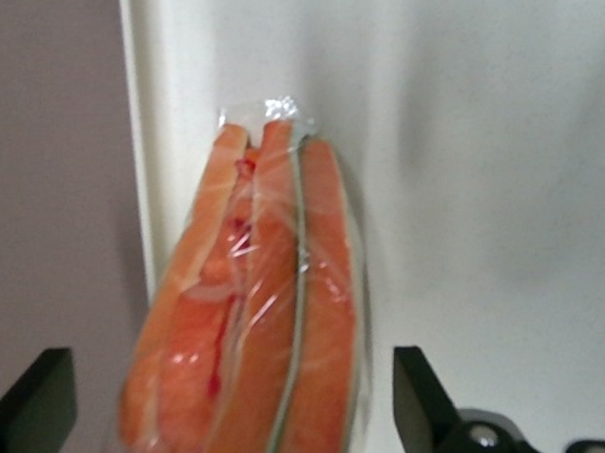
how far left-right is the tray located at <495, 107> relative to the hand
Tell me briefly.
Around 8 cm right.
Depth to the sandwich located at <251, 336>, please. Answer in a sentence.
Its depth is about 13 cm.
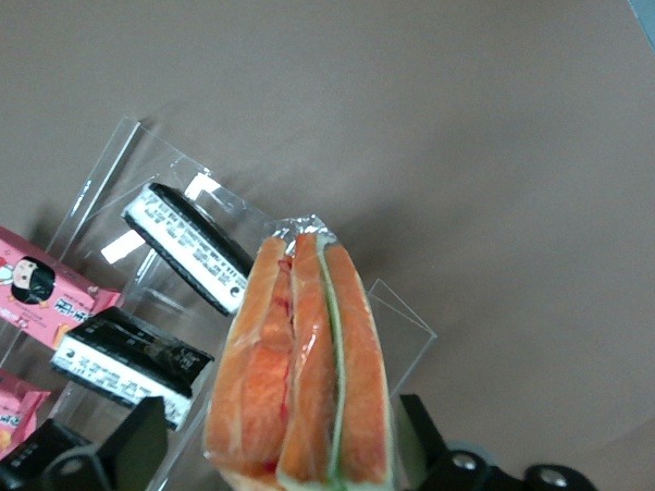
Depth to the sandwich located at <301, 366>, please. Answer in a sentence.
Its depth is about 12 cm.
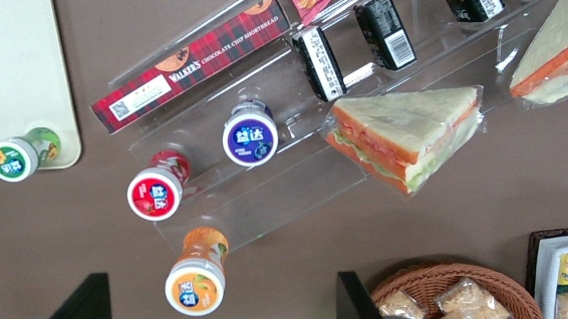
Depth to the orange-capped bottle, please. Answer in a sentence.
Its depth is about 36 cm.
